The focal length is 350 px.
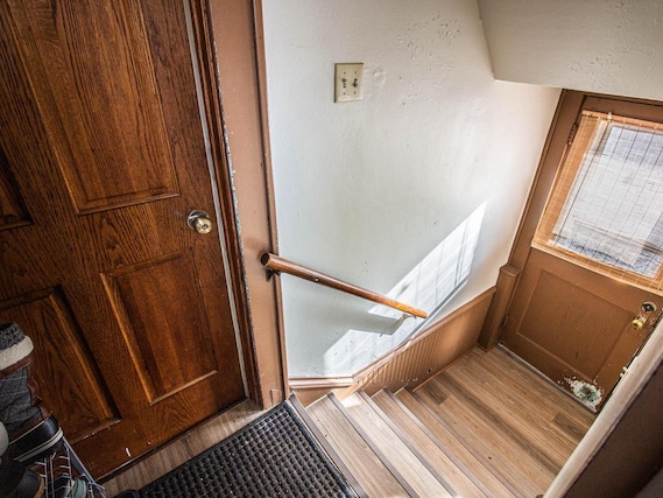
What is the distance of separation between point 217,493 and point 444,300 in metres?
1.75

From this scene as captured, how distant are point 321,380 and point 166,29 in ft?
5.44

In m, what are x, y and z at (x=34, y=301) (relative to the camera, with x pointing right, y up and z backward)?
(-0.87, -0.15, -1.07)

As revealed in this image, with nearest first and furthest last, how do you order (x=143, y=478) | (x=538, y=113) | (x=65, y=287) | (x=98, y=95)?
1. (x=98, y=95)
2. (x=65, y=287)
3. (x=143, y=478)
4. (x=538, y=113)

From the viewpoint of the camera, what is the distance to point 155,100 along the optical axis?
1016 mm

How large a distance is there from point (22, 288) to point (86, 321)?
8.2 inches

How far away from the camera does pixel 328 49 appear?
112 centimetres

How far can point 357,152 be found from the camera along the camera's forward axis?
138 centimetres

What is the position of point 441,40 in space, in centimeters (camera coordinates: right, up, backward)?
(44, 83, -139)

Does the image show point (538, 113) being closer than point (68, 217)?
No

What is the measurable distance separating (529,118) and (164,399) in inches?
96.9

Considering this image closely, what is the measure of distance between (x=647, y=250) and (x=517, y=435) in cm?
155

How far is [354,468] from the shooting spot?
165 centimetres

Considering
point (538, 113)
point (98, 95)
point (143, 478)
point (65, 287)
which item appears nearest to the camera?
point (98, 95)

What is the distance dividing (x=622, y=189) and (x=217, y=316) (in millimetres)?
2419

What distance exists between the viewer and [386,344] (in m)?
2.21

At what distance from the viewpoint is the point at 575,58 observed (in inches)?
56.9

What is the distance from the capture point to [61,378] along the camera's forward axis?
121 cm

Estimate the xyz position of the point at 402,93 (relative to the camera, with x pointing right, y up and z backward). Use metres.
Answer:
(0.28, 0.61, -1.38)

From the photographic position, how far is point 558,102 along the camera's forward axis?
224cm

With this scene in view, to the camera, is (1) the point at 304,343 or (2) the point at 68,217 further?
(1) the point at 304,343

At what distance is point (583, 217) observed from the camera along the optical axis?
7.62 ft

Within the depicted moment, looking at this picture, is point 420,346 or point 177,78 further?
point 420,346
